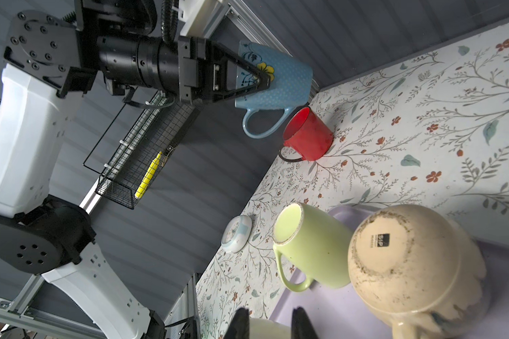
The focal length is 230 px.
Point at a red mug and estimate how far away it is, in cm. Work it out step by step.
Location: (308, 139)
Endpoints: (293, 149), (322, 122)
Size in pixels = sqrt((322 - 293)**2 + (149 - 122)**2) = 40 px
True size ~ 8.3 cm
Depth = focal length * true size / size in pixels = 230 * 8.3 / 40 = 47.7 cm
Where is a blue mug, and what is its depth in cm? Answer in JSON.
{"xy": [287, 86], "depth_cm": 31.4}
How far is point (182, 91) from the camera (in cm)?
26.0
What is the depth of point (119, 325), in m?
0.399
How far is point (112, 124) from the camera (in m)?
0.632
